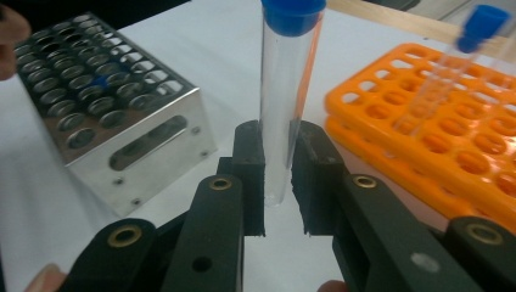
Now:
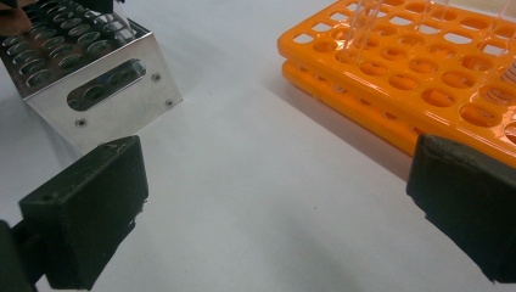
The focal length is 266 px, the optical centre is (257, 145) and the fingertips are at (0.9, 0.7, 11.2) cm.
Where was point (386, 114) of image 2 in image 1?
[443, 189]
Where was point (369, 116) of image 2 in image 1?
[425, 189]
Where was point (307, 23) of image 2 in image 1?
[355, 81]
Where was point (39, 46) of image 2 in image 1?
[75, 96]
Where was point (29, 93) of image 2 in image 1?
[73, 157]
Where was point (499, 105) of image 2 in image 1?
out of view
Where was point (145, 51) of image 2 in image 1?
[189, 107]
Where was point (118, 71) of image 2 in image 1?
[159, 125]
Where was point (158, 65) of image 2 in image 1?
[200, 118]
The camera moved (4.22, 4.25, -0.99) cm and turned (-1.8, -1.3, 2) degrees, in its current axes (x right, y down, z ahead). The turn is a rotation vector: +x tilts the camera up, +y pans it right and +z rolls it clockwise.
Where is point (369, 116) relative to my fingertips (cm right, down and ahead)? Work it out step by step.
Match in image 1: (425, 189)
Lens distortion: small
Without the rotation = (425, 189) rotated by (1.8, 1.3, -2) degrees = (434, 175)
Parallax in x = 434 − 369 = 65 px
Pixels from centre = 434 − 257 = 177 px
Depth = (focal length × move right − pixels from centre × move ahead) ÷ parallax = (266 × 4.22 − 177 × (-0.99)) ÷ 65 = (1122.52 − (-175.23)) ÷ 65 = 1297.75 ÷ 65 = 20.0 cm
Right of the camera = (x − centre x) × depth ÷ focal length = (369 − 257) × 20.0 ÷ 266 = 8.4 cm
Down from the camera = (y − centre y) × depth ÷ focal length = (116 − 145) × 20.0 ÷ 266 = -2.2 cm
Offset = (right, down, depth) − fingertips = (8.4, -2.2, 20.0) − (0.9, 0.7, 11.2) = (7.5, -2.9, 8.8) cm
Between the fingers? no
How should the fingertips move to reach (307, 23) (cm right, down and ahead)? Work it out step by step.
Match in image 1: (355, 81)
Lens distortion: small
Without the rotation = (355, 81) rotated by (1.8, 1.3, -2) degrees = (360, 68)
Parallax in x = 360 − 307 = 53 px
Pixels from centre = 360 − 257 = 103 px
Depth = (focal length × move right − pixels from centre × move ahead) ÷ parallax = (266 × 4.22 − 103 × (-0.99)) ÷ 53 = (1122.52 − (-101.97)) ÷ 53 = 1224.49 ÷ 53 = 23.1 cm
Right of the camera = (x − centre x) × depth ÷ focal length = (307 − 257) × 23.1 ÷ 266 = 4.3 cm
Down from the camera = (y − centre y) × depth ÷ focal length = (23 − 145) × 23.1 ÷ 266 = -10.6 cm
Offset = (right, down, depth) − fingertips = (4.3, -10.6, 23.1) − (0.9, 0.7, 11.2) = (3.4, -11.3, 11.9) cm
Between the fingers? no
